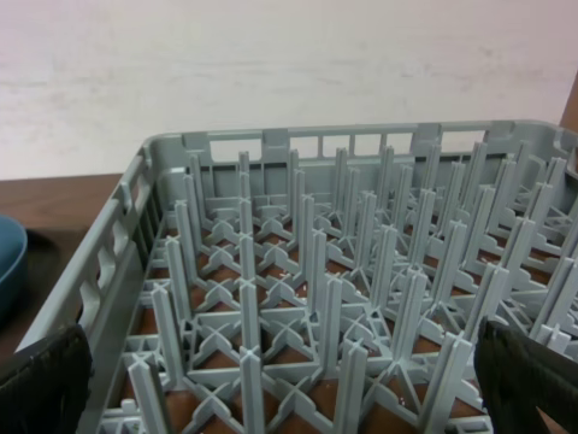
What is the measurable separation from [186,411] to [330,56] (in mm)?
467

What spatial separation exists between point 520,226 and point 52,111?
1.892ft

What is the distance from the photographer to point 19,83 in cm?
50.5

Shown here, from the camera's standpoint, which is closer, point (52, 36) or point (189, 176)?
point (189, 176)

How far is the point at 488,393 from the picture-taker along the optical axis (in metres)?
0.087

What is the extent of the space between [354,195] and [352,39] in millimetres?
239

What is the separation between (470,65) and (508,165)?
0.209m

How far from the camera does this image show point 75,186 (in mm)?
548

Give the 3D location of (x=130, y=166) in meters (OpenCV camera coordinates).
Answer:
(-0.148, -0.047, 0.359)

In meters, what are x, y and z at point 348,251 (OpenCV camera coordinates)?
(0.062, 0.036, 0.410)

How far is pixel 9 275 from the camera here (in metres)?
0.313

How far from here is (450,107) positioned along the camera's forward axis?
59.5 centimetres

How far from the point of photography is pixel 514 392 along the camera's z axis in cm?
7.8

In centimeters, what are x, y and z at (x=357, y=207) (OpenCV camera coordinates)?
(7.4, -1.0, 43.1)

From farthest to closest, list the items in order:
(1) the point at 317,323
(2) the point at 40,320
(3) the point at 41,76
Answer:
(3) the point at 41,76, (1) the point at 317,323, (2) the point at 40,320

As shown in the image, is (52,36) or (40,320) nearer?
(40,320)

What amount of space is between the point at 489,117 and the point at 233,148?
1.341 feet

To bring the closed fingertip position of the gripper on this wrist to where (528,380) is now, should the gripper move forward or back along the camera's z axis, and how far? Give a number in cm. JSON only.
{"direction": "back", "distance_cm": 2.1}

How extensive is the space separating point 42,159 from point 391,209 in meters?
0.498

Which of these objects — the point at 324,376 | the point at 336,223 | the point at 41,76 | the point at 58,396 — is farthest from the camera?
the point at 41,76

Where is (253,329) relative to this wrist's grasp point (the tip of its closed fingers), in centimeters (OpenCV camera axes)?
(-2.0, 4.0, 16.2)

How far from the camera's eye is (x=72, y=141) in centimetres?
55.2

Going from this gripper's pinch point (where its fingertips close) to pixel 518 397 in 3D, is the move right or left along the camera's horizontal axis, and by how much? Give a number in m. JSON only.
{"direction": "right", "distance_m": 0.048}

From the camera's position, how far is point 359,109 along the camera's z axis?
1.899 ft

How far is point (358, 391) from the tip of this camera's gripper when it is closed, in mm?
133

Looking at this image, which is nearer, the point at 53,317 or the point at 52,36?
the point at 53,317

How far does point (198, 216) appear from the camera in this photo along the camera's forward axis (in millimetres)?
414
